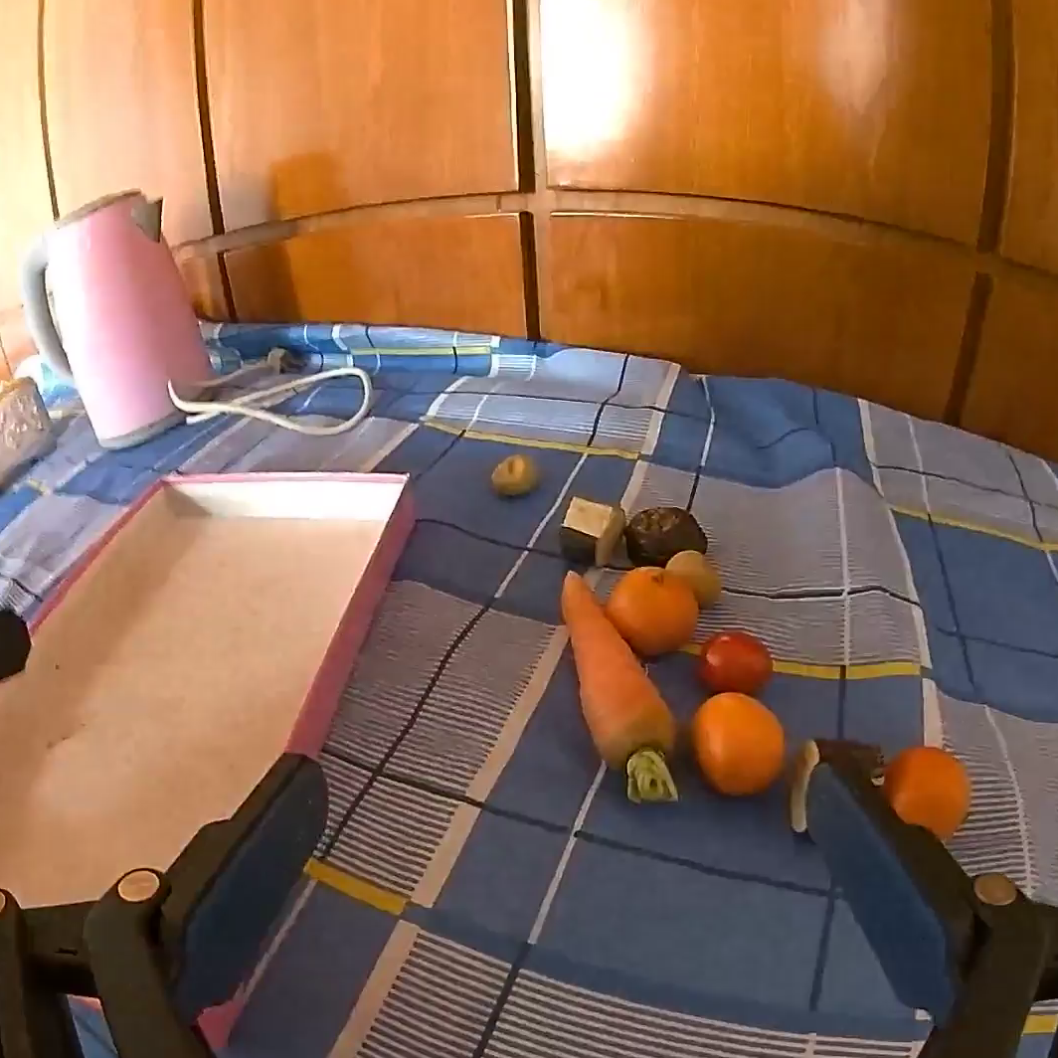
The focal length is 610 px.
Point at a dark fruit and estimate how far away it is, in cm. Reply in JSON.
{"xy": [665, 535], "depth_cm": 30.2}
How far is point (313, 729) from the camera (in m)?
0.207
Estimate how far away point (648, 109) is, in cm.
36.2
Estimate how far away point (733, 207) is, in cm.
40.0
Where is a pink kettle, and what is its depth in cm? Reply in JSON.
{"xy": [116, 324], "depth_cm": 39.5}
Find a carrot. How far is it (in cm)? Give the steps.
Pixel: (614, 682)
Endpoints: (582, 708), (644, 673)
Apparent size = √((644 − 582)² + (708 − 673)²) = 71 px
Actual size ≈ 2.7 cm
Distance = focal length × actual size ÷ apparent size = 610 × 2.7 ÷ 71 = 23.2 cm
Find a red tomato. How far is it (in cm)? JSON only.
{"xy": [735, 664], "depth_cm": 23.8}
